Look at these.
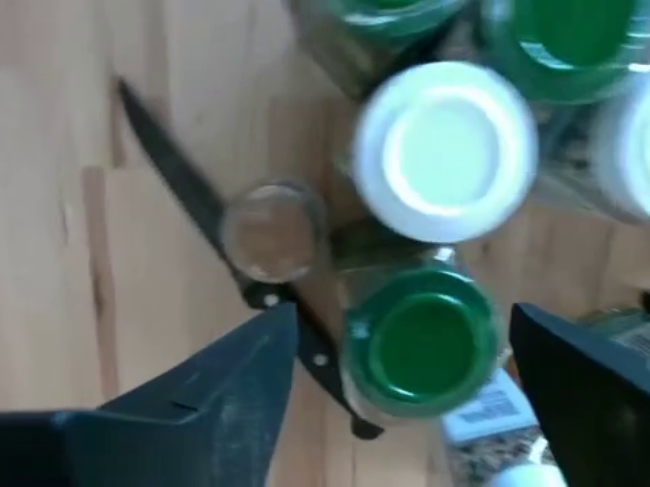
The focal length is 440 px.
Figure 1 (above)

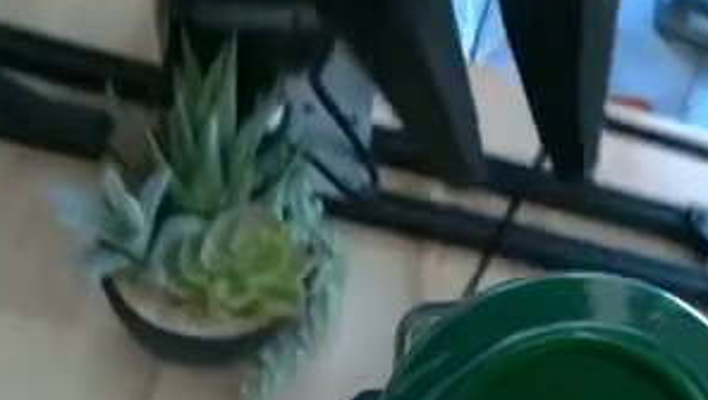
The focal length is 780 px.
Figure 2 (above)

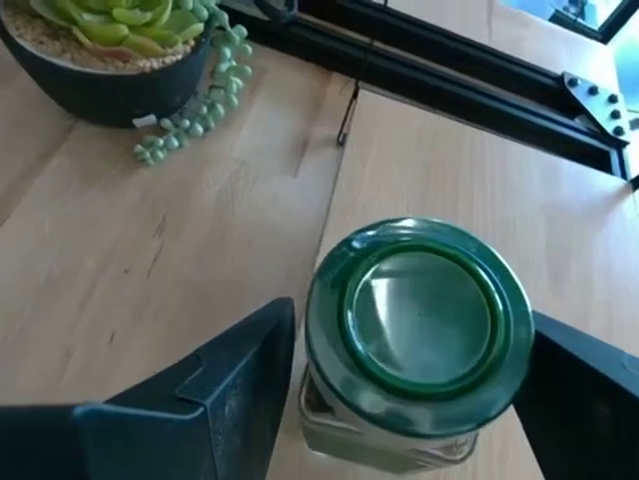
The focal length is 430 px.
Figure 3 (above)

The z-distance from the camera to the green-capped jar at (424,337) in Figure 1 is 115 millimetres.
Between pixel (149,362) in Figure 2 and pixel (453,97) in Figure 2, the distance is 293 millimetres.
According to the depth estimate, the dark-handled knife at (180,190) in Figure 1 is 210 millimetres from the camera.
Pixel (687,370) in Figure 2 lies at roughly 76 millimetres from the camera.
